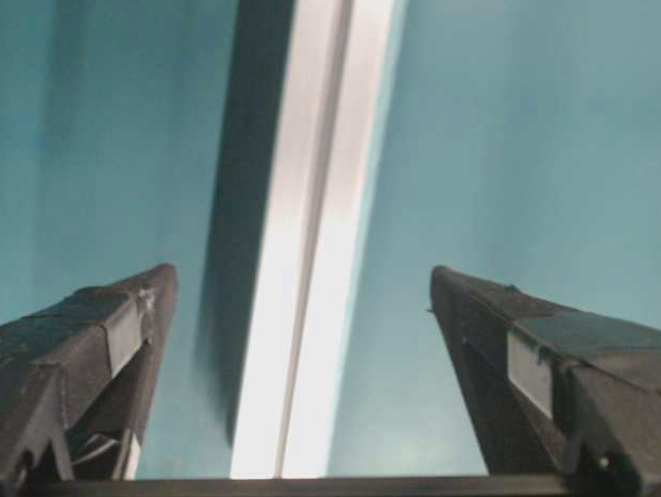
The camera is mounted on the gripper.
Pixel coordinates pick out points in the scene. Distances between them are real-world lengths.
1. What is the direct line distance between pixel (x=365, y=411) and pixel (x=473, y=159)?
12.0 cm
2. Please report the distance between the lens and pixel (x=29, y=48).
27.5 cm
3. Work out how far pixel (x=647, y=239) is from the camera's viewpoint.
30.1 cm
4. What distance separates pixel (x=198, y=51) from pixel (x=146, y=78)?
2.4 cm
